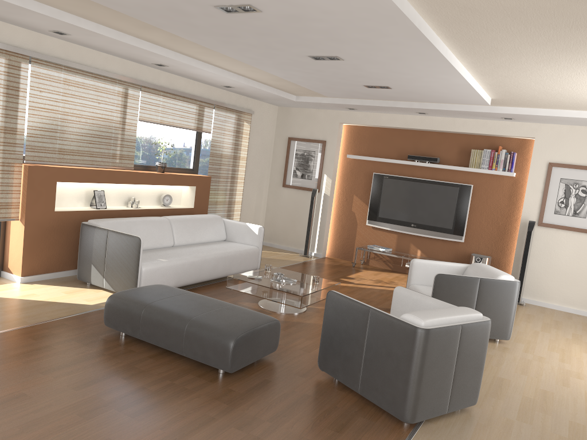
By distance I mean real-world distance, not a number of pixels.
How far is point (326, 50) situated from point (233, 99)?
12.8 feet

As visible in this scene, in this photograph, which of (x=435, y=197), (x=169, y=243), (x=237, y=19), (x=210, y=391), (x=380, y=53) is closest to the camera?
(x=210, y=391)

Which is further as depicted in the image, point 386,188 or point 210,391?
point 386,188

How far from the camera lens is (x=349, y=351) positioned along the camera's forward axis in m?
3.54

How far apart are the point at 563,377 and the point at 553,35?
2861 mm

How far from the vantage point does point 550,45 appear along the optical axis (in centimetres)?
359

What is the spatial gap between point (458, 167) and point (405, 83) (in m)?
2.74

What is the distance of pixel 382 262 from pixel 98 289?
4733 mm

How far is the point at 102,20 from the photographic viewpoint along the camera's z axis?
4.52 m

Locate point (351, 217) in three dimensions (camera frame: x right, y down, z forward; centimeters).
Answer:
(99, -4, 873)

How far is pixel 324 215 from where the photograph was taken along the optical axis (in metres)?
8.69

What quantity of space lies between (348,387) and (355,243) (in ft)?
17.2

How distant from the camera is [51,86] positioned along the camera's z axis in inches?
205

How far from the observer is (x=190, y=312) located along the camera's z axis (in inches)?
150

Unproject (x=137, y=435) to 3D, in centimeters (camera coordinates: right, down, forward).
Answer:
(-84, 116, 274)

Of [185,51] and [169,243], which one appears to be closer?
[185,51]

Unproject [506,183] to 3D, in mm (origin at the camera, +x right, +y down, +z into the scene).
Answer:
(3141, -545, 7498)

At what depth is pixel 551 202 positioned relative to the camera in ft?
22.9

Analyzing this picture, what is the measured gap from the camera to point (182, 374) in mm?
3532

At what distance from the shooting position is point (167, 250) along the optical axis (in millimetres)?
5902

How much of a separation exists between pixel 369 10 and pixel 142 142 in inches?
175

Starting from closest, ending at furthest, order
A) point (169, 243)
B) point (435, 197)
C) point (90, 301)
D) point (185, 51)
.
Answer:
point (90, 301) < point (185, 51) < point (169, 243) < point (435, 197)
